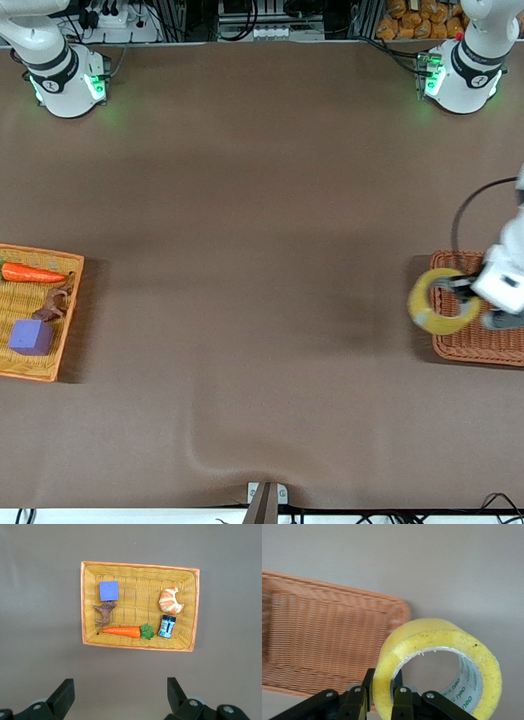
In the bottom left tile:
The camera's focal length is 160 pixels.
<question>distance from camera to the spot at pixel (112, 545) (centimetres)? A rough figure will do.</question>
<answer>56 cm</answer>
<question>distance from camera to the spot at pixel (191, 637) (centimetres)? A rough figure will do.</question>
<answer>55 cm</answer>
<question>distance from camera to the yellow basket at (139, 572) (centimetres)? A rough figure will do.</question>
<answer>54 cm</answer>
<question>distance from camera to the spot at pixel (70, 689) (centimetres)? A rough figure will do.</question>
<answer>14 cm</answer>
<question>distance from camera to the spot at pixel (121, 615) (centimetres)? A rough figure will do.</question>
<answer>59 cm</answer>
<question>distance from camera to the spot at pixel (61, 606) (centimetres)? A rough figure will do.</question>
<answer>59 cm</answer>
